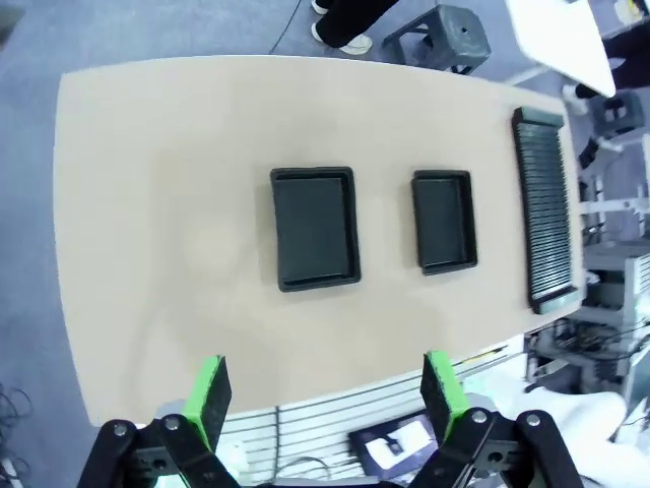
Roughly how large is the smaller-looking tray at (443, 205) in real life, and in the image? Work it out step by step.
Real size ≈ 18.9 cm
Edge pixels: (440, 171), (448, 272)
Size in the image = sqrt((448 - 440)^2 + (272 - 171)^2) = 101 px
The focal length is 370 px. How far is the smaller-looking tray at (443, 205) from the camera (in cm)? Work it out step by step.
Distance from the camera = focal length * real size / size in the image = 370 * 18.9 / 101 = 69.2 cm
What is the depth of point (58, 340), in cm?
114.9
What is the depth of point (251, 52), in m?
1.38
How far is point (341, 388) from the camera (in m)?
0.62
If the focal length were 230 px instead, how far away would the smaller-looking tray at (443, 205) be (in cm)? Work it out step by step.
Distance from the camera = focal length * real size / size in the image = 230 * 18.9 / 101 = 43.0 cm
